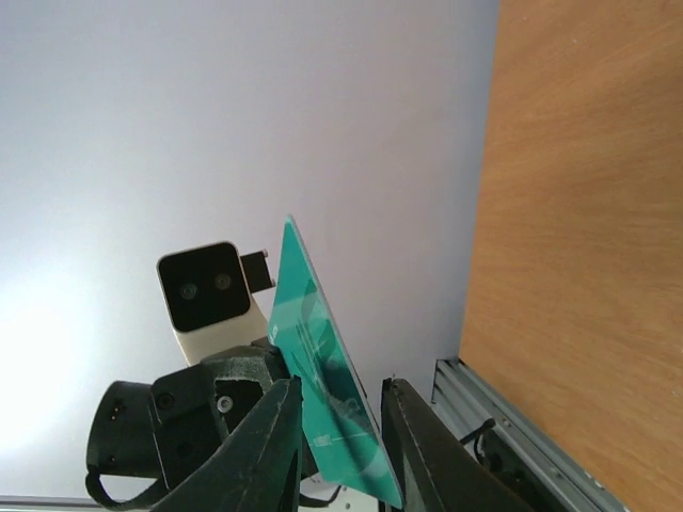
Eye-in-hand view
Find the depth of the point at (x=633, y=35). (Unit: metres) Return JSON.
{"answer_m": 0.339}

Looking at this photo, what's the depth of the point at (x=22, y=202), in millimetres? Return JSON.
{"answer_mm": 644}

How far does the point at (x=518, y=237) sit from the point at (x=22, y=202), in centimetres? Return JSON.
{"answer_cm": 72.0}

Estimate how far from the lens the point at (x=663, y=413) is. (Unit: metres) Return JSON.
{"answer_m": 0.281}

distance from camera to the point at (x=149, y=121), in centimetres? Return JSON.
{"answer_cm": 64.6}

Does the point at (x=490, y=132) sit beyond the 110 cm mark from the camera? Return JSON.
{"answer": false}

